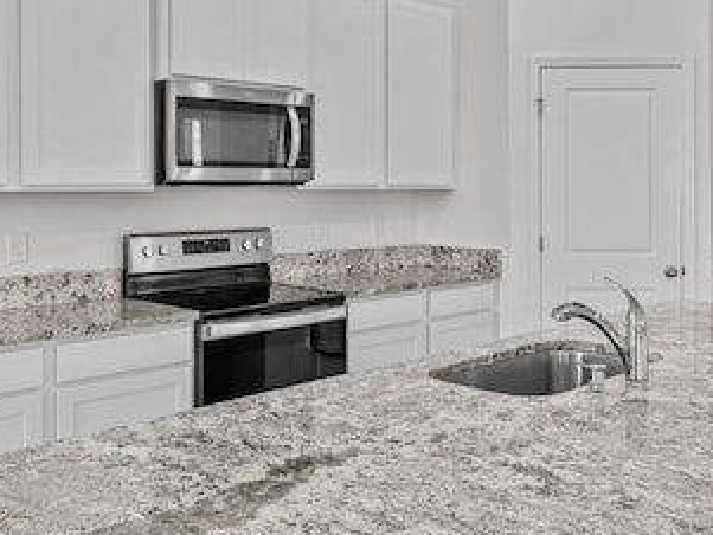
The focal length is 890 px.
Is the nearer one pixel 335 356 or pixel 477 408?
pixel 477 408

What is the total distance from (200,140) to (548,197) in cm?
196

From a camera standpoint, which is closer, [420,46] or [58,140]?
[58,140]

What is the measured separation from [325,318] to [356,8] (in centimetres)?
157

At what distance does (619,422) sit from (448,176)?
317cm

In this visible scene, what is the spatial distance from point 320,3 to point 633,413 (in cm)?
287

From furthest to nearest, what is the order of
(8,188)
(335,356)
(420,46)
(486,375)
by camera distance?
(420,46) > (335,356) > (8,188) > (486,375)

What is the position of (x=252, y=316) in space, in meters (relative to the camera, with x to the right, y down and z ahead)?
(-0.39, 0.18, 3.45)

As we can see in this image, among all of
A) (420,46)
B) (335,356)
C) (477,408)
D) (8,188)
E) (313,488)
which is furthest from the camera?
(420,46)

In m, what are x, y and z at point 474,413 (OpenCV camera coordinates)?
(0.24, 0.29, 1.81)

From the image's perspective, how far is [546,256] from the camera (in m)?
4.62

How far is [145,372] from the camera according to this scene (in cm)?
318

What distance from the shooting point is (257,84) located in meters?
3.71

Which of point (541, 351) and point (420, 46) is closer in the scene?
point (541, 351)

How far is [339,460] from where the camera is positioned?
1539mm

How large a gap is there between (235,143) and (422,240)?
1.65m

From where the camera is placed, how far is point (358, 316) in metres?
3.99

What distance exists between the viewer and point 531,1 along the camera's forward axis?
4503 millimetres

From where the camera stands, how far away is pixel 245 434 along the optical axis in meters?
1.70

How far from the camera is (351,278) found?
4.59m

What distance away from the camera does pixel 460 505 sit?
1325 mm

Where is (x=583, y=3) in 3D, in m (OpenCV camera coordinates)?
(1.19, -1.38, 4.47)

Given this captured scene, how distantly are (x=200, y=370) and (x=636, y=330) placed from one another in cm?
177
